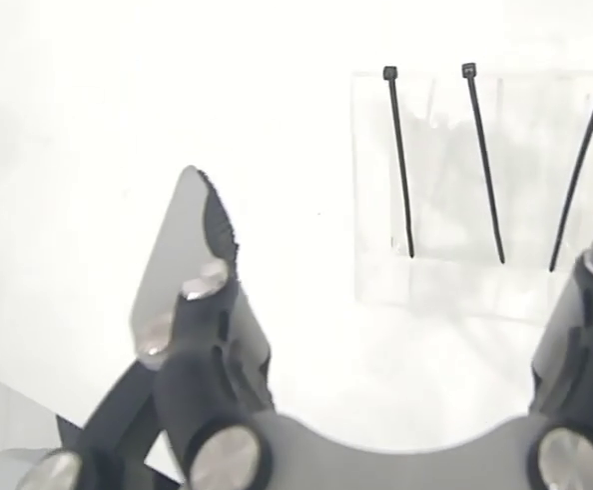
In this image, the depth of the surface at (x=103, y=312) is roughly 34.2 cm.
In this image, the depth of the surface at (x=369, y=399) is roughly 26.5 cm.
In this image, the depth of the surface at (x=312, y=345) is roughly 27.0 cm.
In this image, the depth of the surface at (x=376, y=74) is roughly 19.1 cm.
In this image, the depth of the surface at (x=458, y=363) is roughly 22.8 cm.
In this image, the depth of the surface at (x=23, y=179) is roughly 33.1 cm.
